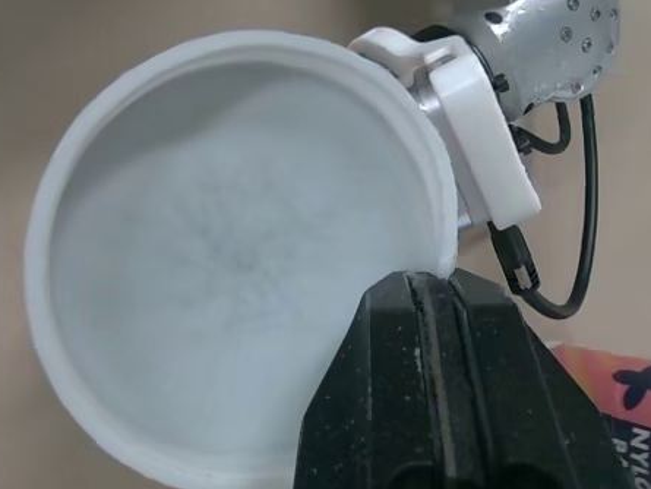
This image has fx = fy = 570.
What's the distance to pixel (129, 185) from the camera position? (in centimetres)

10.1 cm.

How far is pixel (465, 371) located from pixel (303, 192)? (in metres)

0.055 m.

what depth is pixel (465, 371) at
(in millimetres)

65 mm.

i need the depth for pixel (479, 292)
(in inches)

3.0 in.

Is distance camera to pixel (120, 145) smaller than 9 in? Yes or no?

Yes.

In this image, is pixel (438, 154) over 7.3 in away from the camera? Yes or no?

No.

